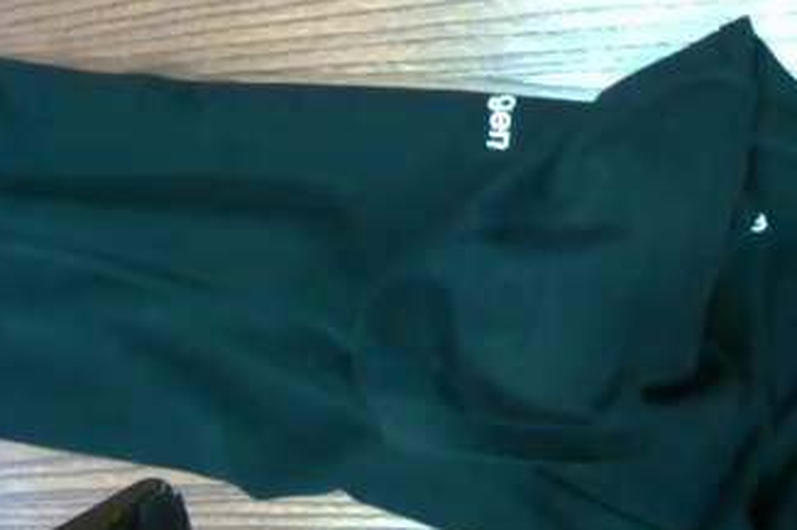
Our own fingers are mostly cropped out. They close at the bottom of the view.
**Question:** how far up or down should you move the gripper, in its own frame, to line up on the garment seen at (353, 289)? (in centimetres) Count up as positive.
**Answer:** -9

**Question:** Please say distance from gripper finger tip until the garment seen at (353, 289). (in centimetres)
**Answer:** 25

